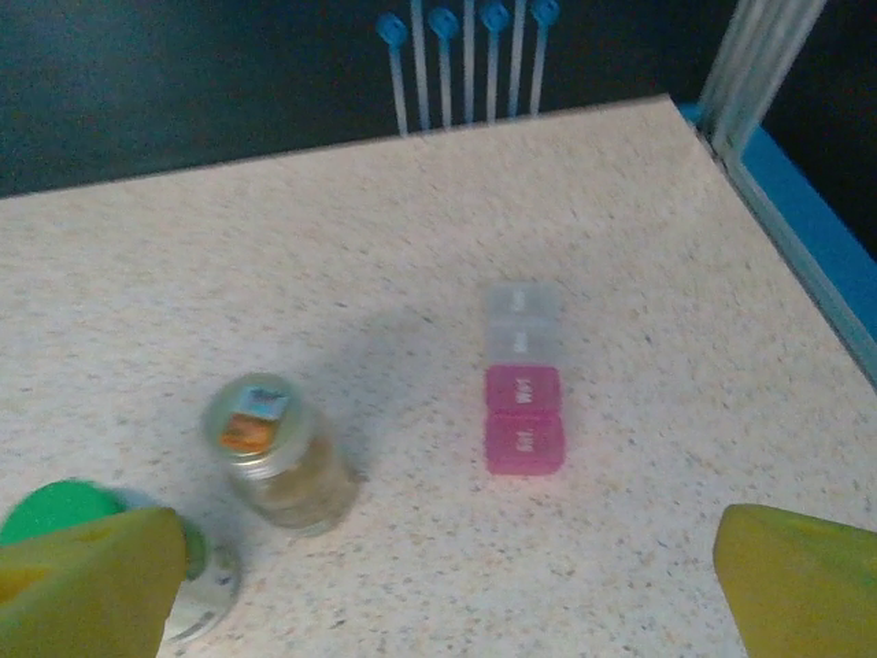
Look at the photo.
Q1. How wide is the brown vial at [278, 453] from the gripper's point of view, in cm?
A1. 4.3 cm

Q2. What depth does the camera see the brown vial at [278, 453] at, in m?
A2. 0.201 m

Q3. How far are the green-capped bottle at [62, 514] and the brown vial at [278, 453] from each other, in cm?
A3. 7.1 cm

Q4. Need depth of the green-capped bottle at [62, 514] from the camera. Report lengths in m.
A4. 0.176 m

